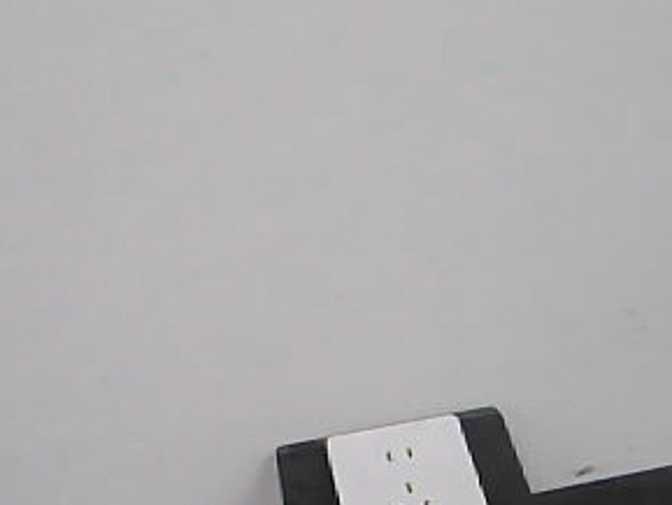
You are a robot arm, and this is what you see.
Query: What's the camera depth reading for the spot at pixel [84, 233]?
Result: roughly 67.9 cm
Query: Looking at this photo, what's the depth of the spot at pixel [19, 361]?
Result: roughly 69.1 cm
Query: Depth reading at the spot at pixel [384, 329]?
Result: roughly 71.9 cm
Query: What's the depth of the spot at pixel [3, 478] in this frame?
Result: roughly 70.4 cm
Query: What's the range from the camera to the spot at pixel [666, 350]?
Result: roughly 75.1 cm
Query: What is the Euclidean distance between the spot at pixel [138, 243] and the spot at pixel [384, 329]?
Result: roughly 16.0 cm
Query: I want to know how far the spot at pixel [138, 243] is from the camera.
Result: roughly 68.5 cm
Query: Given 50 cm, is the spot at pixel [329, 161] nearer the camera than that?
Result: no
